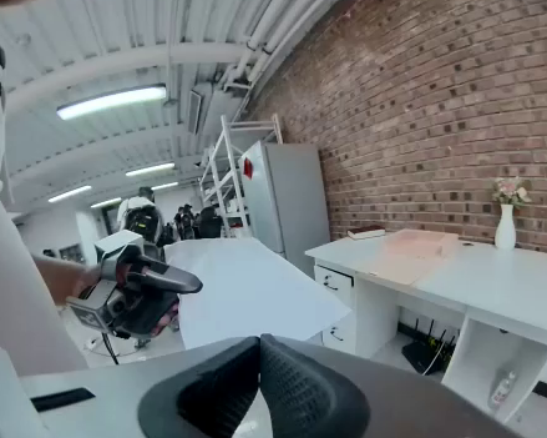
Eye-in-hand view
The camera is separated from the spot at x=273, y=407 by 7.5cm.
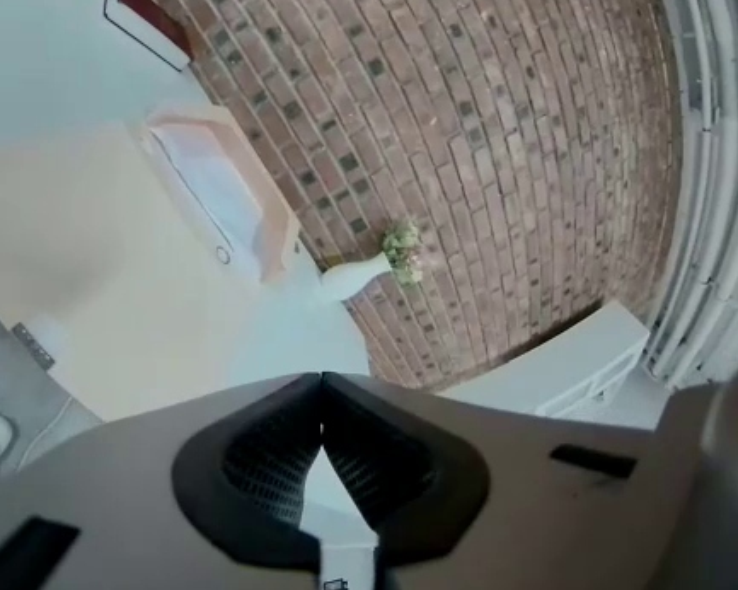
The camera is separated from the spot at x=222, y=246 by 38.9cm.
